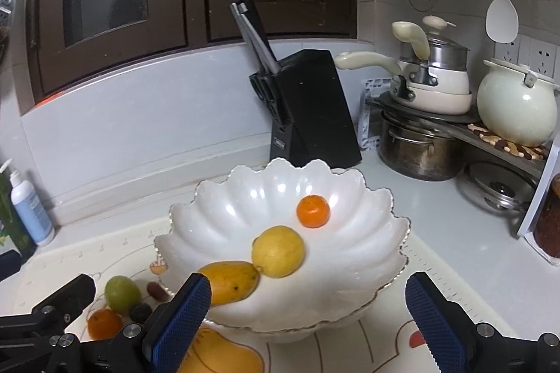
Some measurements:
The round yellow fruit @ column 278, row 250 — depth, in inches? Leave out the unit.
10.7
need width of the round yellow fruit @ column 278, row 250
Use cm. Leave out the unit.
5.9
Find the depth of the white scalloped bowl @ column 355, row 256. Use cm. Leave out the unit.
31.8
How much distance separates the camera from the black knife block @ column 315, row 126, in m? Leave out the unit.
0.438
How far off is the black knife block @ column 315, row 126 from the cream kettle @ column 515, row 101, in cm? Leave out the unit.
34.2
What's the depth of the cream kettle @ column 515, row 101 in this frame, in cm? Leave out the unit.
29.7
